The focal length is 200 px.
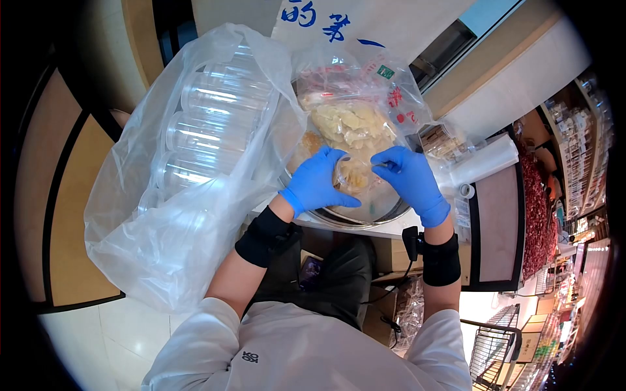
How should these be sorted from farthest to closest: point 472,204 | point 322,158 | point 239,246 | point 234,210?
1. point 472,204
2. point 322,158
3. point 239,246
4. point 234,210

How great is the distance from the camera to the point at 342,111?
1.508ft

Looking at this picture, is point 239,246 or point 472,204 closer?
point 239,246

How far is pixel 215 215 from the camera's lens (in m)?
0.244

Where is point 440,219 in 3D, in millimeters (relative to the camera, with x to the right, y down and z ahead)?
(192, 40, 266)

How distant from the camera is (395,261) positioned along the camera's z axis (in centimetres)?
58.9

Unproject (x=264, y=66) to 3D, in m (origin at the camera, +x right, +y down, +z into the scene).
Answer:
(-0.078, -0.191, 0.248)

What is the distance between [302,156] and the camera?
49.3 centimetres

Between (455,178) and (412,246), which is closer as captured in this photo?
(412,246)

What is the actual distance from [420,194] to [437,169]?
504mm

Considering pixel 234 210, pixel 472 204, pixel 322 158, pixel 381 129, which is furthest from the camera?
pixel 472 204

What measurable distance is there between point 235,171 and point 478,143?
863mm

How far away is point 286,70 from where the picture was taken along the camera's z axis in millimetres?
284

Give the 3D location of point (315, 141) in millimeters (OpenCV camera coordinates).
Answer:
(-3, -140, 523)

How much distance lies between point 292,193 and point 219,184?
0.120 metres

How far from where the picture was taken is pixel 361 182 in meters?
0.377

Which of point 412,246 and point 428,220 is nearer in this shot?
point 428,220

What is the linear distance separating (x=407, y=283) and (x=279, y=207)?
1.854 feet

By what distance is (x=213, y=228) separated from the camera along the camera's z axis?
0.246 m

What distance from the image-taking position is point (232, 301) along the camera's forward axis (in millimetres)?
299

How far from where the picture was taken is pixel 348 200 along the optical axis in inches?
14.11

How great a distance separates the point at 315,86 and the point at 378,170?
0.321m

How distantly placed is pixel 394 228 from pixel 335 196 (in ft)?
0.871
